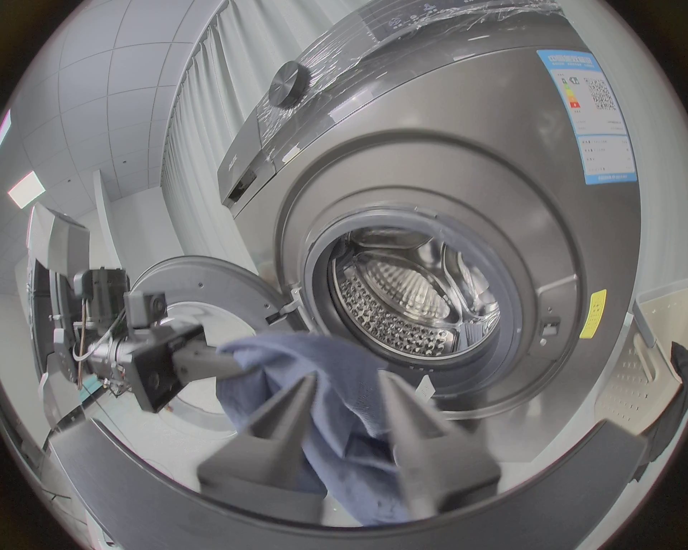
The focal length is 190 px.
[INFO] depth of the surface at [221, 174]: 322 millimetres
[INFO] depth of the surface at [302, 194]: 234 millimetres
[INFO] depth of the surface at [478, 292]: 421 millimetres
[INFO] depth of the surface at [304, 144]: 185 millimetres
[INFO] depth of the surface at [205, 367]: 121 millimetres
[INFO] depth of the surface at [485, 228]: 137 millimetres
